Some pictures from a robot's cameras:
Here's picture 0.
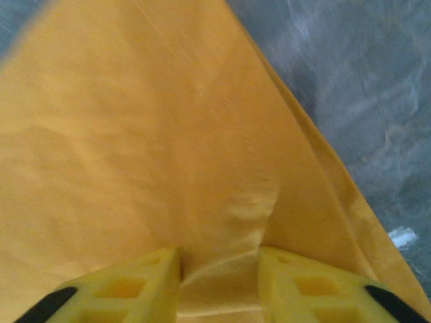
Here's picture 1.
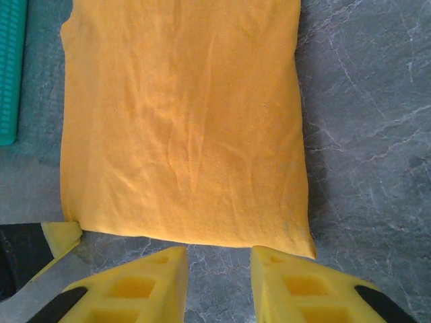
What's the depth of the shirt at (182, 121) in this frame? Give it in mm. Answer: 167mm
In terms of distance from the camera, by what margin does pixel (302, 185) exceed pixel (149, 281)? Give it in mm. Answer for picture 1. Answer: 62mm
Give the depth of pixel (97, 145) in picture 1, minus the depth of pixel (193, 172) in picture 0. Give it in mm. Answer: 141mm
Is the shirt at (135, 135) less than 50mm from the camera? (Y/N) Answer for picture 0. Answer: N
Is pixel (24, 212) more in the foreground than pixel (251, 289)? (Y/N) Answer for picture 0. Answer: N
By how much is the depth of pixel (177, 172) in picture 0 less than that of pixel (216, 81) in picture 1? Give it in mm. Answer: 60mm
